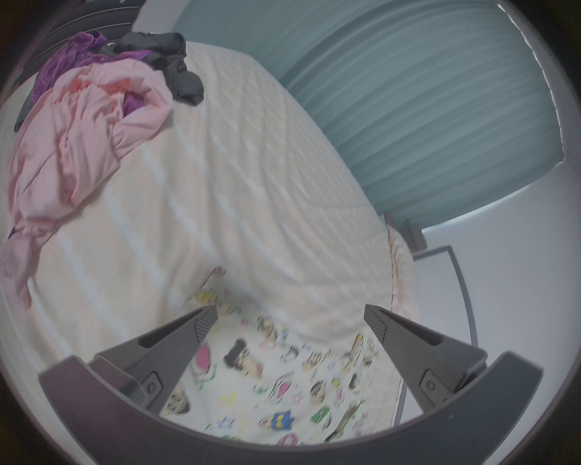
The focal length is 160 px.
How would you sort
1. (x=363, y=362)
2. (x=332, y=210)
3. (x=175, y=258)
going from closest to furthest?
1. (x=175, y=258)
2. (x=363, y=362)
3. (x=332, y=210)

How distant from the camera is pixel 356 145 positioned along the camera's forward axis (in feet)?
3.426

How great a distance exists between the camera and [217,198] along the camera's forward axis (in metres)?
0.232

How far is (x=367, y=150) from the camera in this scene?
103.5 centimetres

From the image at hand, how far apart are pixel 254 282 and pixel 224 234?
8.5 cm

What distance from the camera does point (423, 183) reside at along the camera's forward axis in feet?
3.348

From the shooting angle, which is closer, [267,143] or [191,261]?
[191,261]

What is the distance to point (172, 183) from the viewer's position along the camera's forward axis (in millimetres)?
187

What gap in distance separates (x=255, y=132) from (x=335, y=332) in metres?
0.529

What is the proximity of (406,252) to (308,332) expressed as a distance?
1.040m

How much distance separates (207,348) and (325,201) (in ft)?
1.562

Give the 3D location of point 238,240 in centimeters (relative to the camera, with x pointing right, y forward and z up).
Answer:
(-7.9, 23.4, -1.3)

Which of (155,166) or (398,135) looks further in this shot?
(398,135)

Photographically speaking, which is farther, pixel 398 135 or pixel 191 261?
pixel 398 135

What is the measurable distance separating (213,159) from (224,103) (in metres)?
0.228

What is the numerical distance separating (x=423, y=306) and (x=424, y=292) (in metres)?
0.108

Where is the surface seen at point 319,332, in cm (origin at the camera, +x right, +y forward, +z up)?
(5.9, 27.7, -20.0)

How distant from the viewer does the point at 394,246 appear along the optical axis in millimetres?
942

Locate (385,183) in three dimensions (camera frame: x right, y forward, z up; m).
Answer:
(0.798, 1.146, 0.411)

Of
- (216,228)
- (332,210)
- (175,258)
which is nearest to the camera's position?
(175,258)

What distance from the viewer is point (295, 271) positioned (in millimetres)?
295

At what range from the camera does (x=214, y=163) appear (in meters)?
0.250

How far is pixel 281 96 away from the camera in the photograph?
2.077 ft
